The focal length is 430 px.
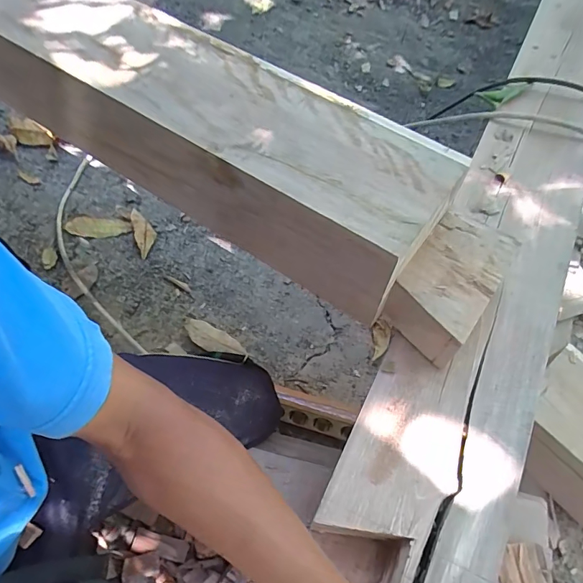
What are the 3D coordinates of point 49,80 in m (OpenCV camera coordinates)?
(-0.308, -0.262, 0.584)

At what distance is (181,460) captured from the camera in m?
0.295

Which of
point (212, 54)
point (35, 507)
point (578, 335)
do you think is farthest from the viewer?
point (578, 335)

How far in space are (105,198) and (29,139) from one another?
0.286 metres

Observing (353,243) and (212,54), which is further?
(212,54)

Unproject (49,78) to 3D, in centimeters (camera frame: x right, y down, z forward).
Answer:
(-30.7, -26.3, 58.1)

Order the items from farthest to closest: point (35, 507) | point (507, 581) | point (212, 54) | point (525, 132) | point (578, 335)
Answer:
point (578, 335) → point (525, 132) → point (212, 54) → point (507, 581) → point (35, 507)

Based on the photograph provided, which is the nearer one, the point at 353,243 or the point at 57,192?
the point at 353,243

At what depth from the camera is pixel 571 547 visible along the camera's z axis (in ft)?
2.202

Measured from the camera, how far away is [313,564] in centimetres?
26.8

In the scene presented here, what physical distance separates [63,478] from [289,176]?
0.412 meters

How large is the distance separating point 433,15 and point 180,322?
1473mm

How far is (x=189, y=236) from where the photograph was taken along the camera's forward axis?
1.030 metres

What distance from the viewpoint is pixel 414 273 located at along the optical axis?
1.592ft

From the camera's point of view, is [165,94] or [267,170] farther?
[165,94]

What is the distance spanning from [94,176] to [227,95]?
0.705 meters

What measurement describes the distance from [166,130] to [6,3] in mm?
343

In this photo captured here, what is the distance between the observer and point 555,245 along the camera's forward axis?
24.03 inches

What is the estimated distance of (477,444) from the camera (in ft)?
1.434

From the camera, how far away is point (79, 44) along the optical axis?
583 millimetres

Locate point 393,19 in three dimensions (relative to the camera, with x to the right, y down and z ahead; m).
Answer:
(0.359, -0.944, 1.659)

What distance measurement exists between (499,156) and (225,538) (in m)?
0.682

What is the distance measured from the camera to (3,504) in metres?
0.403
